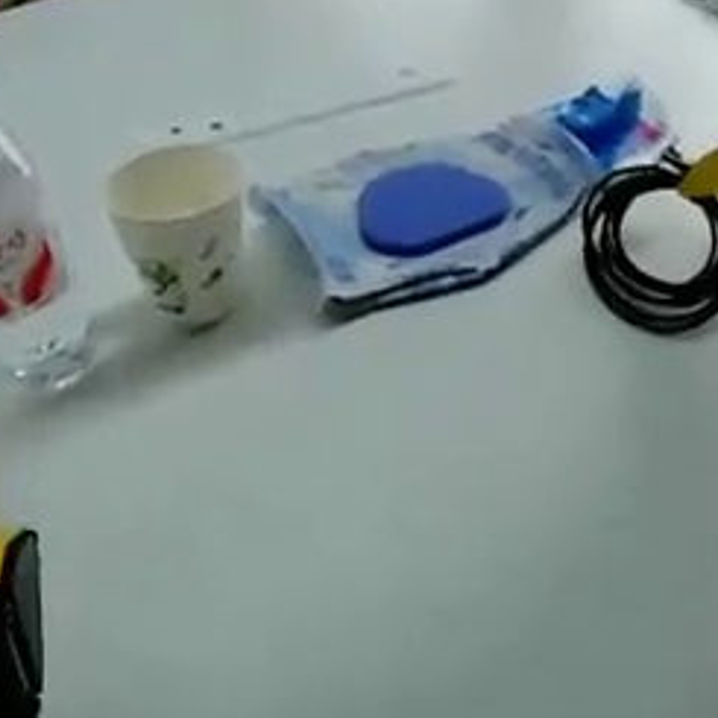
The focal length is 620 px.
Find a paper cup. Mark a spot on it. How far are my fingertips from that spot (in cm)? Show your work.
Where the fingertips would meet: at (359, 513), depth ≈ 12.4 cm
Paper cup: at (174, 238), depth ≈ 27.9 cm
Forward = object depth - fingertip depth = 27.9 - 12.4 = 15.5 cm
Right of the fingertips ≈ -8.9 cm
Down from the fingertips ≈ -6.7 cm
Straight-line distance = sqrt(forward^2 + right^2 + down^2) = sqrt(15.5^2 + (-8.9)^2 + (-6.7)^2) = 19.1 cm
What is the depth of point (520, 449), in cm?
27.9
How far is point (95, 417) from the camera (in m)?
0.283
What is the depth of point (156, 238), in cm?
27.9
